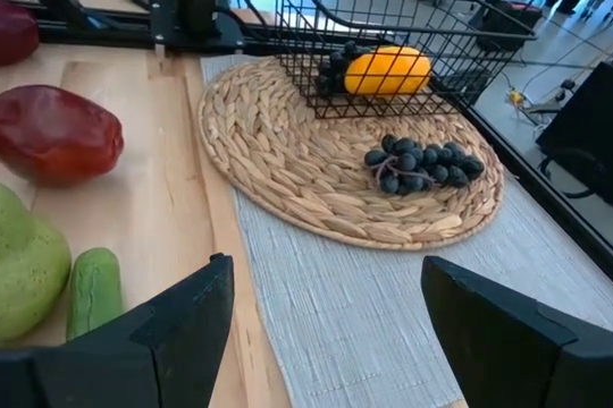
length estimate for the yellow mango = 0.106 m.
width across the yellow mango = 0.057 m.
